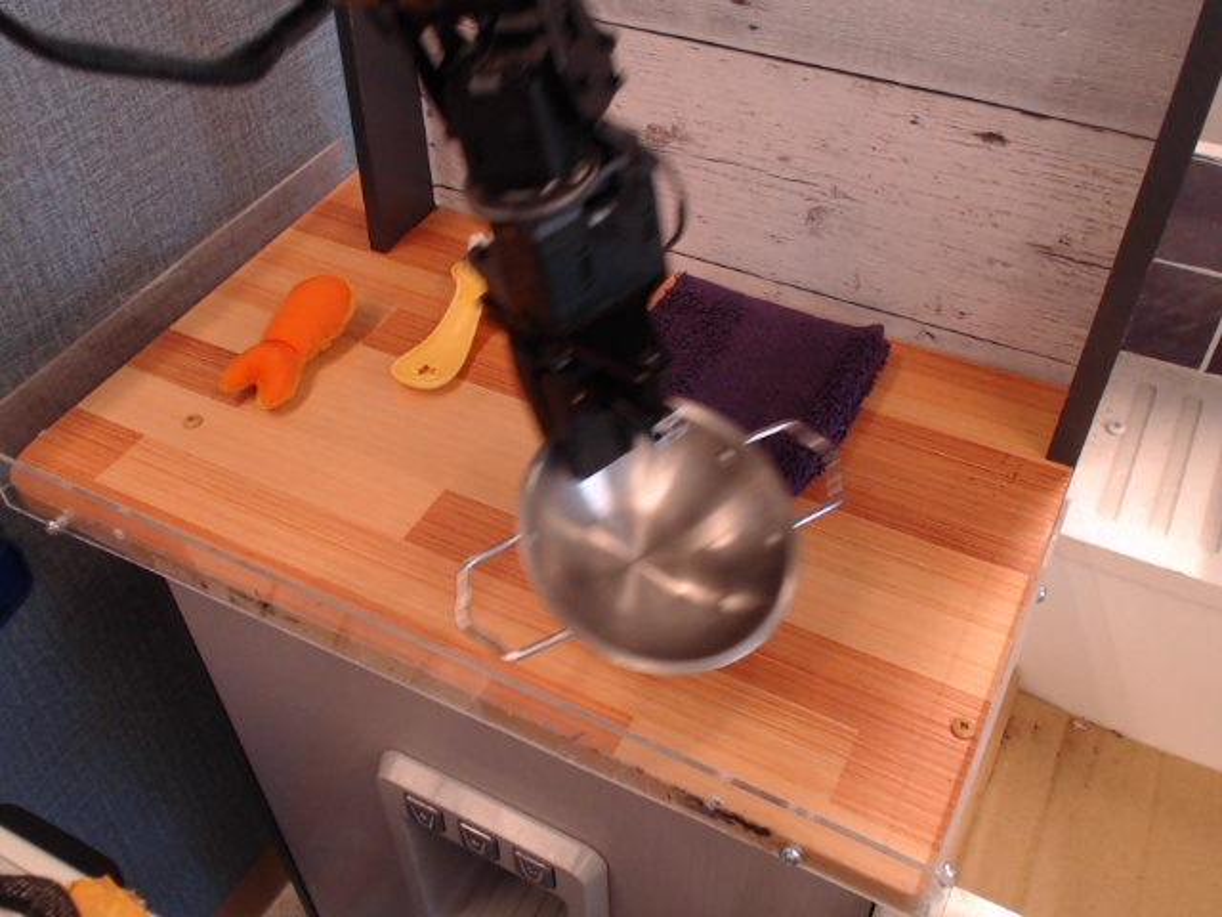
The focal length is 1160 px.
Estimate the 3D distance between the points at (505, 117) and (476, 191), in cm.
2.7
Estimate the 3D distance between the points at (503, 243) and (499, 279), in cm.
3.1
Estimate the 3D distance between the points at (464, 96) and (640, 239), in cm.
7.3
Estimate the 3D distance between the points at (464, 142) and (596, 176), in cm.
3.9
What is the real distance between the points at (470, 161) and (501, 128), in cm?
1.5
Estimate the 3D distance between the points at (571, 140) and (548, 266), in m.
0.037
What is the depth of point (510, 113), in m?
0.316
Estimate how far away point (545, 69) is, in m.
0.313
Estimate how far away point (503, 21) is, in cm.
34.0
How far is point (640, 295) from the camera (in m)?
0.363
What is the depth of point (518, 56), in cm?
31.9
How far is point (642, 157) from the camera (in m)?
0.346
